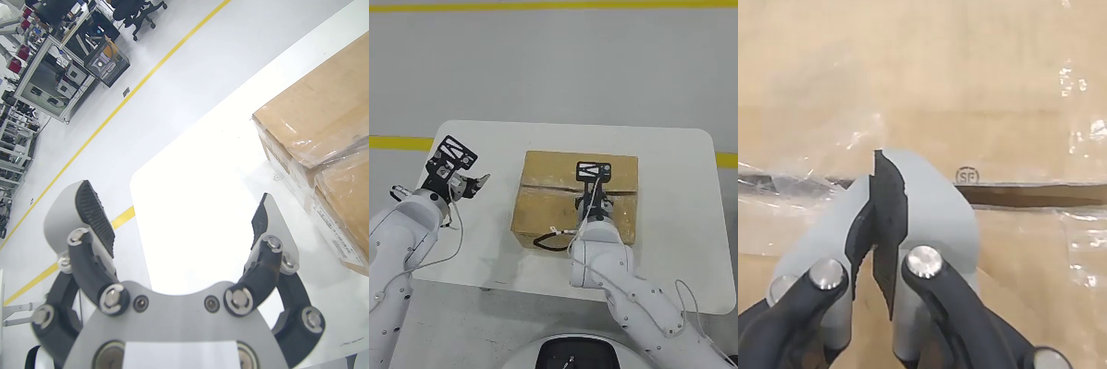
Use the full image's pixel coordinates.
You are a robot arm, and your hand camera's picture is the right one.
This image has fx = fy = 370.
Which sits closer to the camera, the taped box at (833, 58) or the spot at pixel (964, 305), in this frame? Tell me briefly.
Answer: The spot at pixel (964, 305), it seems.
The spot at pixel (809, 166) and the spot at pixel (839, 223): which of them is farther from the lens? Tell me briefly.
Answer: Farther: the spot at pixel (809, 166)
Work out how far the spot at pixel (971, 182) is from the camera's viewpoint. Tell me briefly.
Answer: 15.1 centimetres from the camera.
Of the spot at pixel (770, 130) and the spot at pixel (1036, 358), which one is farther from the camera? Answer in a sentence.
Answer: The spot at pixel (770, 130) sits farther back.
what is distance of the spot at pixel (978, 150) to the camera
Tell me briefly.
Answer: Somewhere near 16.0 centimetres.
